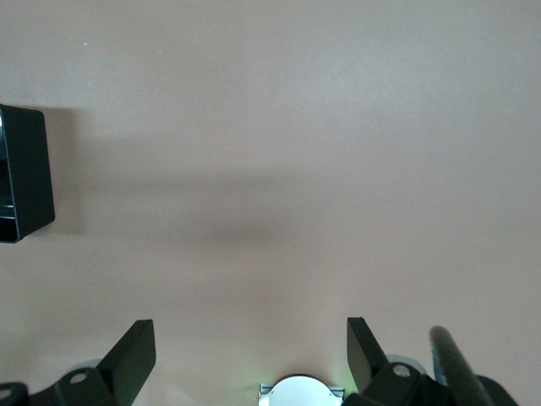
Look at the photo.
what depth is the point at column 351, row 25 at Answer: about 544 millimetres
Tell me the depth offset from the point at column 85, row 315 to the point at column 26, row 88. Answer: about -108 millimetres
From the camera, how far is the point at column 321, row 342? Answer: about 688 millimetres
